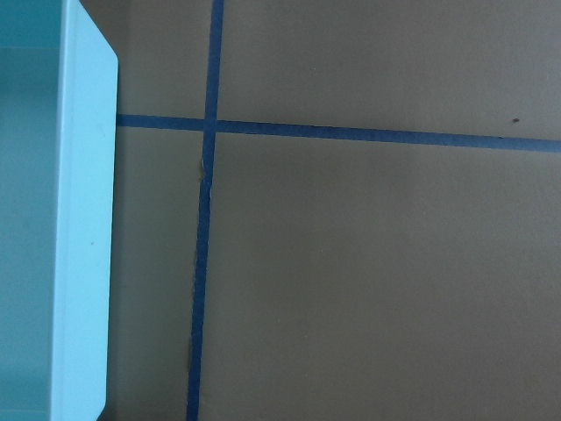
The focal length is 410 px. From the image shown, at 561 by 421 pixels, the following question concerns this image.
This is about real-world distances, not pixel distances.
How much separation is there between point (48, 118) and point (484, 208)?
0.377m

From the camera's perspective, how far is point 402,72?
0.348m

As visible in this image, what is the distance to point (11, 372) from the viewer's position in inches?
13.21

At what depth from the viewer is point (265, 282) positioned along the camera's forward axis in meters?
0.344

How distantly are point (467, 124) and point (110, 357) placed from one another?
0.363 metres

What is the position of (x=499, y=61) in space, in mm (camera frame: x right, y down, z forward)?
(188, -127, 350)

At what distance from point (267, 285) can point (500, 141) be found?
23.6 cm

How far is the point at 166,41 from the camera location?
0.344 metres

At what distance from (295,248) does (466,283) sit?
0.150 metres

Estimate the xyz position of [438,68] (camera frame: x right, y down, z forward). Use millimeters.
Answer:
(135, -121, 349)

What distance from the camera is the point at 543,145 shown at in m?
0.350

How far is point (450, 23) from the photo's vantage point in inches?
13.75

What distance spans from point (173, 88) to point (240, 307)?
194 millimetres

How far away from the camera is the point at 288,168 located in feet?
1.133

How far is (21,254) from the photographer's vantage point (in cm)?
33.6

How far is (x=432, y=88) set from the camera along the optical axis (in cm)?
34.8

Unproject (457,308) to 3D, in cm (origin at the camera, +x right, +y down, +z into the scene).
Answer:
(15.0, 8.5, 34.7)

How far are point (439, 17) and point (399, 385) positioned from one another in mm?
318
